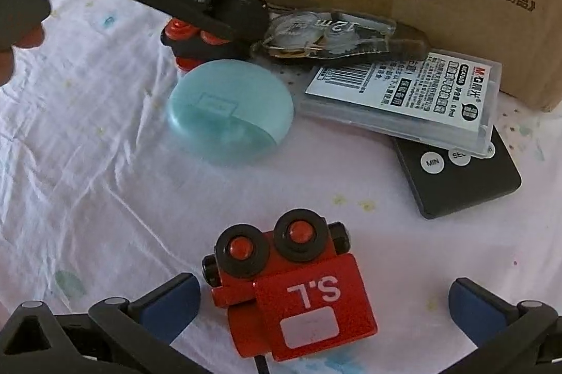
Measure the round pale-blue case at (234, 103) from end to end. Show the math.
True size ≈ 4.8 cm
Edges: (203, 157), (257, 65)
Size in pixels = √((257 - 203)² + (157 - 65)²) = 107 px
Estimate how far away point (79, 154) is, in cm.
17.2
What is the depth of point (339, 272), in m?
0.125
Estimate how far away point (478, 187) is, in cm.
15.9
